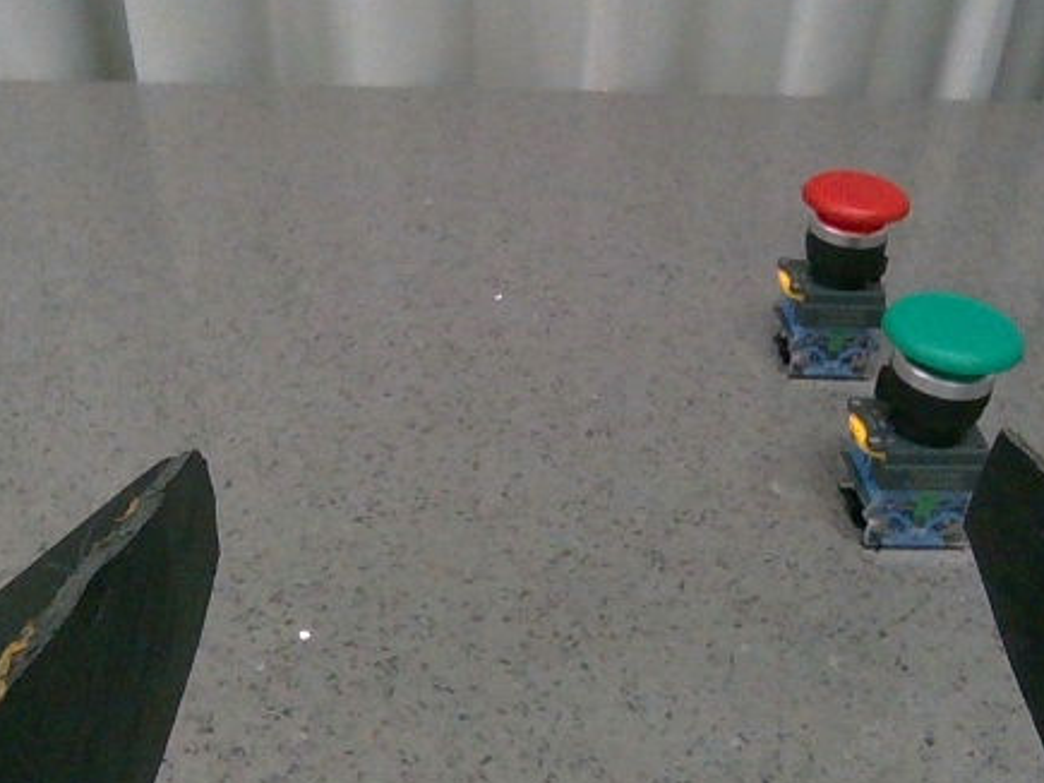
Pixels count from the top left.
the green button width, estimated (mm):
36
